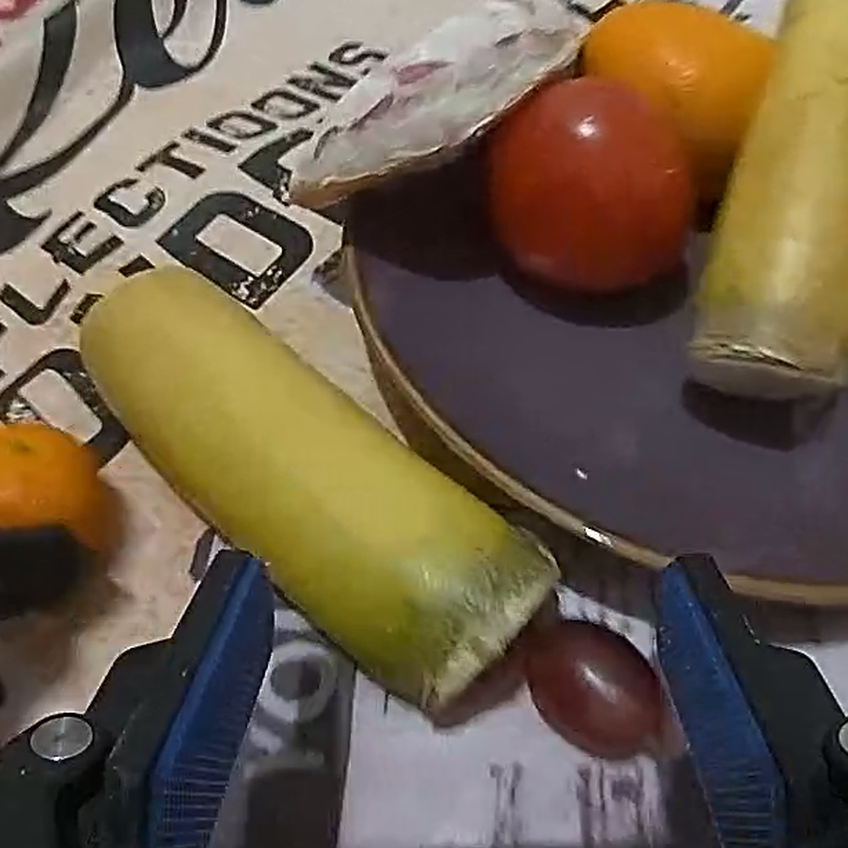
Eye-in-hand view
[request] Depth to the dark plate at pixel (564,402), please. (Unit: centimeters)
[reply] 17.7 centimeters
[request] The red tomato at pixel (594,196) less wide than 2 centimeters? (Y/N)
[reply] N
